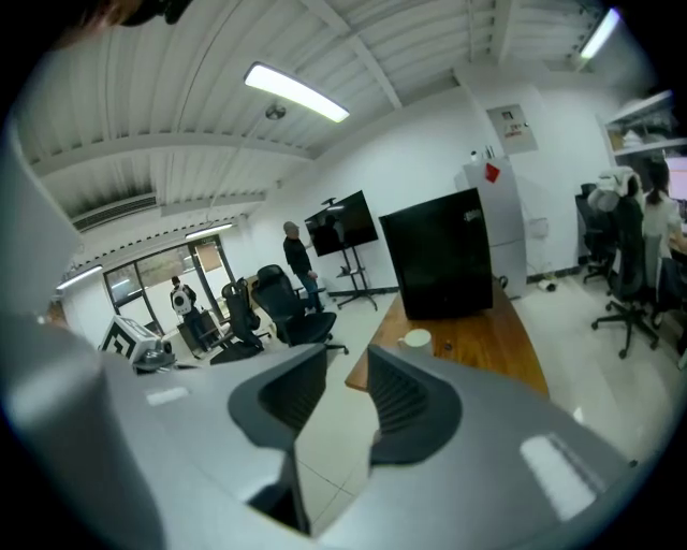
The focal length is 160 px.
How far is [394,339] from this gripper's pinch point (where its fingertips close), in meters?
0.605

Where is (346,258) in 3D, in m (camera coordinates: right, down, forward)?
(0.017, -0.196, 2.794)

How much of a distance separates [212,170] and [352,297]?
3323mm

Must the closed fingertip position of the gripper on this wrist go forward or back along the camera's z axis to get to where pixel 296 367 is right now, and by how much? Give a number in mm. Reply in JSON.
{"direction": "back", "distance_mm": 37}

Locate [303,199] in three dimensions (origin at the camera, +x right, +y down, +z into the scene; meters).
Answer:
(-0.839, -1.406, 3.036)

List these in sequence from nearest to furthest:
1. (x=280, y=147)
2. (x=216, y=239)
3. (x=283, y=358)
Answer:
(x=283, y=358), (x=280, y=147), (x=216, y=239)

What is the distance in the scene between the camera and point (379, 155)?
2.016 metres

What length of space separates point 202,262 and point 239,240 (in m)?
1.392

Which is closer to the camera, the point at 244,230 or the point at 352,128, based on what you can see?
the point at 352,128

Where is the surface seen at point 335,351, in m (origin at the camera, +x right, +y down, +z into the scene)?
(-0.114, 0.957, 1.762)

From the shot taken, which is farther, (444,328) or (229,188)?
(229,188)

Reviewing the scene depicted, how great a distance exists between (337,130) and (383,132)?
2.584 feet

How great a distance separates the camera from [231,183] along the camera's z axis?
255.0 centimetres

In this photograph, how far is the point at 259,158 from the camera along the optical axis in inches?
85.79

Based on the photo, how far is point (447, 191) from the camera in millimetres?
1725

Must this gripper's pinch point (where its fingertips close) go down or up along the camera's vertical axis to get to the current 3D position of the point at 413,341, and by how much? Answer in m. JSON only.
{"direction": "down", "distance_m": 0.169}

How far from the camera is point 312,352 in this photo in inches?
3.48

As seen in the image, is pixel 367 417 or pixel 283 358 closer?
pixel 283 358

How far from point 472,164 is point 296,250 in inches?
95.77

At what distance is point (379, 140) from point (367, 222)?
125.1 centimetres

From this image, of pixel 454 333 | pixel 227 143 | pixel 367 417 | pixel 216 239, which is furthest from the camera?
pixel 216 239

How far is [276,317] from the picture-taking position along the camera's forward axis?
1.392 meters

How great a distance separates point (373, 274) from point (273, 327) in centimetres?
214.6

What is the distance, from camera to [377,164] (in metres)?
2.085

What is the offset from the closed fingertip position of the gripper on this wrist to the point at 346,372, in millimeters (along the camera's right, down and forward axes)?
(16, 934, 1298)

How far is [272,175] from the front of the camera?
9.717ft

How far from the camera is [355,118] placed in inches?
75.22
